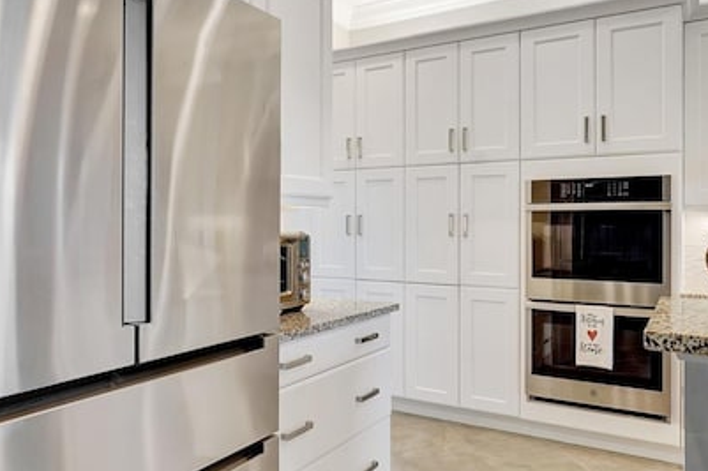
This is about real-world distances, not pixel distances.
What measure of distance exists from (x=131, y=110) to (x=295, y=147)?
1.21m

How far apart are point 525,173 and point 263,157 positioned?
84.5 inches

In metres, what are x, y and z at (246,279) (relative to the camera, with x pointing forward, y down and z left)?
(1.46, 0.11, 0.26)

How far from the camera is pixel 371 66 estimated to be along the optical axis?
3843 millimetres

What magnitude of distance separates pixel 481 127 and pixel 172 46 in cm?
246

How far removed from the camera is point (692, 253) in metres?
3.27

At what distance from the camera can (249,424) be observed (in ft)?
4.88

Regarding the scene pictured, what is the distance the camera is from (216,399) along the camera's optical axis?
1.39 metres

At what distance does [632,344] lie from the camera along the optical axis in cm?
297

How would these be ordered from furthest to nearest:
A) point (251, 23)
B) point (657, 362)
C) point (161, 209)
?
point (657, 362) → point (251, 23) → point (161, 209)

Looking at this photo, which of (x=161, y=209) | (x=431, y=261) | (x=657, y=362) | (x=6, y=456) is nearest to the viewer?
(x=6, y=456)

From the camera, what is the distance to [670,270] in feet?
9.45

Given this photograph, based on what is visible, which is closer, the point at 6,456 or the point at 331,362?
the point at 6,456

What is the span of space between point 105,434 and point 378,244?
274cm

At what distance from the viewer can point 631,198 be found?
2.97 m

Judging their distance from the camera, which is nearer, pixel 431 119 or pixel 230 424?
pixel 230 424

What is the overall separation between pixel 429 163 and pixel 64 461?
2846 mm

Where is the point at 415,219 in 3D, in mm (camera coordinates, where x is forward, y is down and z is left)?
(3664, -96, -388)

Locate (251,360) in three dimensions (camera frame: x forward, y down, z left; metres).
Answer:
(1.49, 0.31, 0.25)

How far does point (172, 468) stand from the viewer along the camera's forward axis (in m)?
1.29

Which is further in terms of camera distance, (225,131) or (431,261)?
(431,261)

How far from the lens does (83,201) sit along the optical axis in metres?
1.11

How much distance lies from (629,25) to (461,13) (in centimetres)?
137
